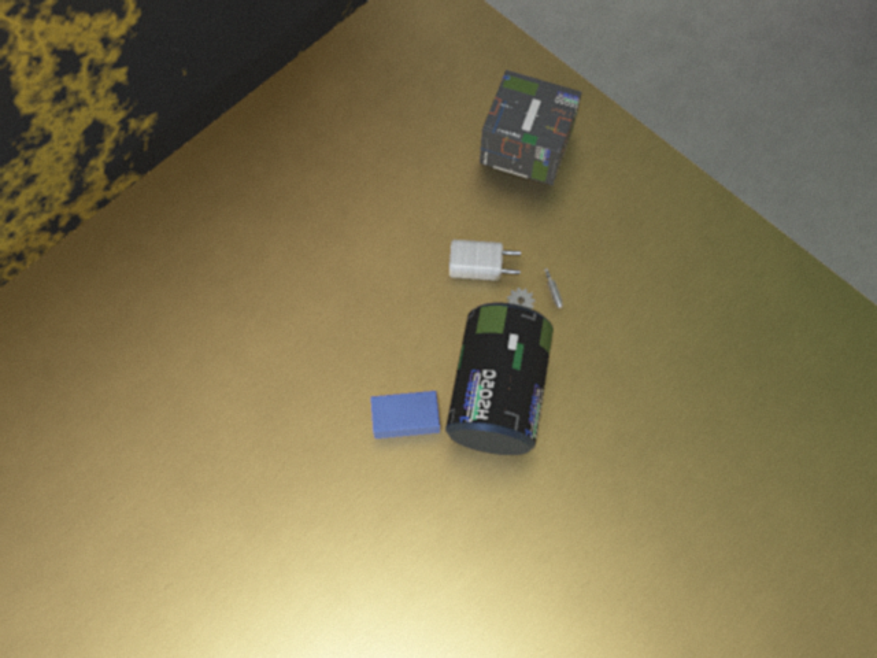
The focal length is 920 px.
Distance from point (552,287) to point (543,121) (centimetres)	15 centimeters
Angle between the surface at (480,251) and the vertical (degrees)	89°
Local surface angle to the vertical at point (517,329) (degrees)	80°
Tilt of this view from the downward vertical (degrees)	22°
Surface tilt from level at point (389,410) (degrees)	0°
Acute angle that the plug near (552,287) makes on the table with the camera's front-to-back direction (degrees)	17°
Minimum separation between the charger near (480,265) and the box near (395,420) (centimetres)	11 centimeters
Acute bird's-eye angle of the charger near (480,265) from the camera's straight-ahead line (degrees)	86°
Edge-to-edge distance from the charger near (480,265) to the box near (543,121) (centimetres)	8 centimeters
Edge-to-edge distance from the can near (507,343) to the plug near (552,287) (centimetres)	4 centimeters
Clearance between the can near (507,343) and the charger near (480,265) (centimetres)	5 centimeters
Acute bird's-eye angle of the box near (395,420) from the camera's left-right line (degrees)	6°
